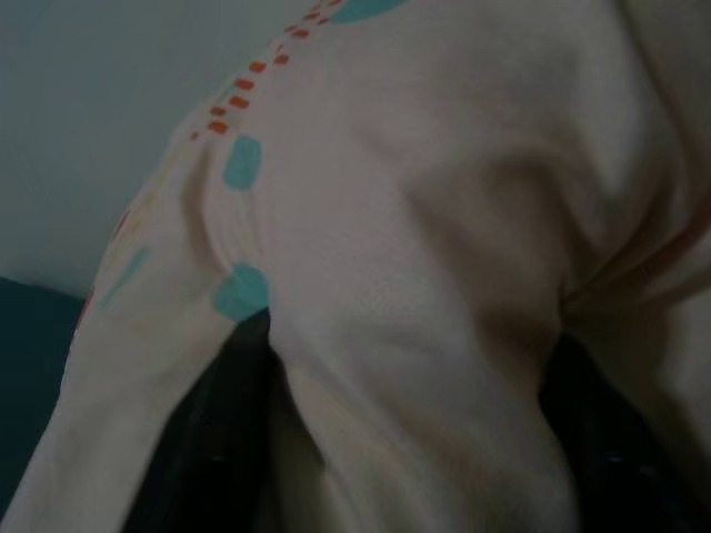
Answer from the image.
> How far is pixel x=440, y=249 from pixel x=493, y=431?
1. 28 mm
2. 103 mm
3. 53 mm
1
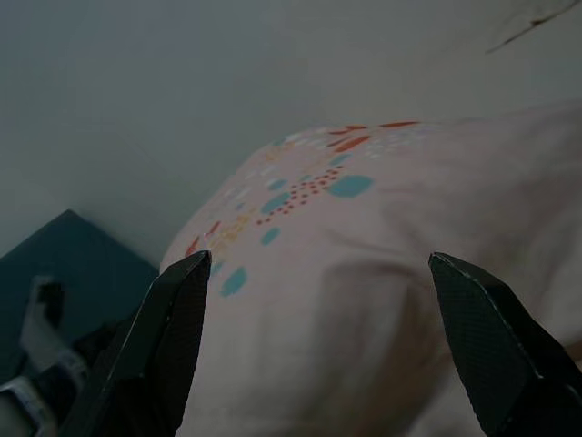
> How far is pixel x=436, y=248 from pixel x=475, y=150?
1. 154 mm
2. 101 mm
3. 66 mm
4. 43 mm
3
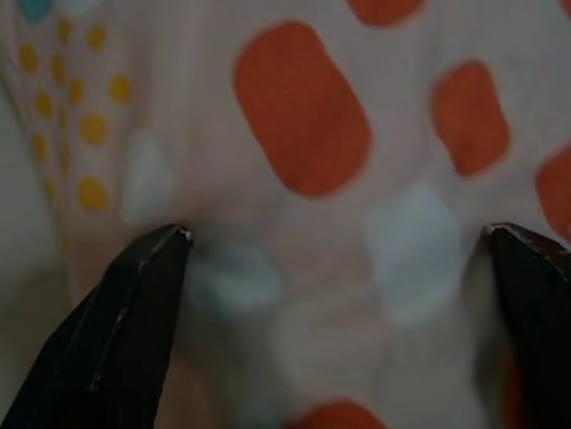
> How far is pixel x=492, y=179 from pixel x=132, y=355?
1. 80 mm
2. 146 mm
1
